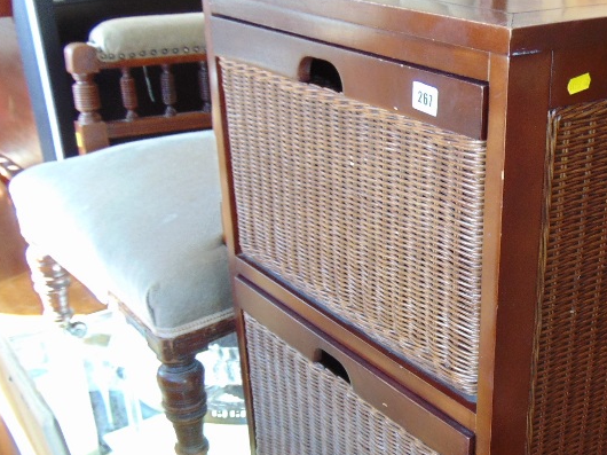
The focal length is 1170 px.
I need to know: is the upper wicker drawer @ column 362, row 199 nearer the camera than the spot at pixel column 173, row 212 is? Yes or no? Yes.
how far away is the spot at pixel column 179, row 282 from the camera in this shot
Roughly is fine. 1384 mm.
Tell me the distance between the camera and the spot at pixel column 576, row 119. Roughly is fine. 886 mm.
